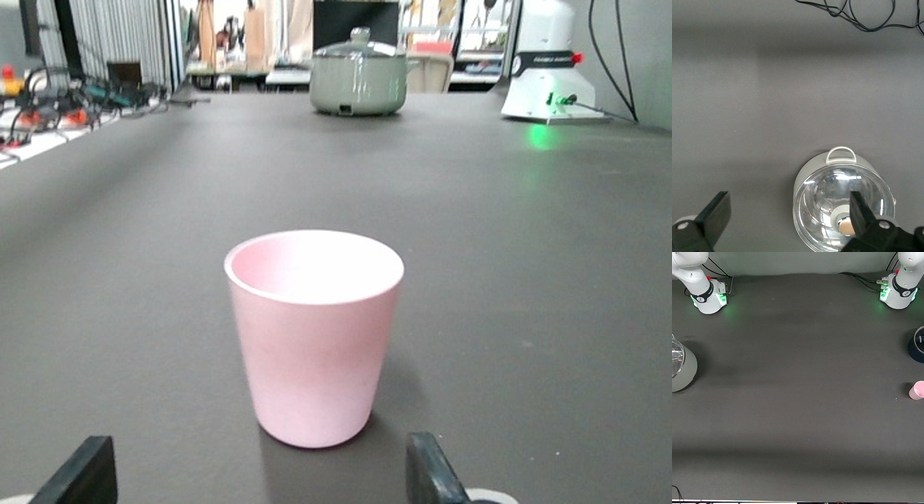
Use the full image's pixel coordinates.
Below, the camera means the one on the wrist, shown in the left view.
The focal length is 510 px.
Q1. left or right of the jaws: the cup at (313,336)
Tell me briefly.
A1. I'd say right.

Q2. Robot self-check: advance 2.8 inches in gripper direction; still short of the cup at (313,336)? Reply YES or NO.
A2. NO

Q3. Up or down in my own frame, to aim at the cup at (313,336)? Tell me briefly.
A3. The gripper should go up.

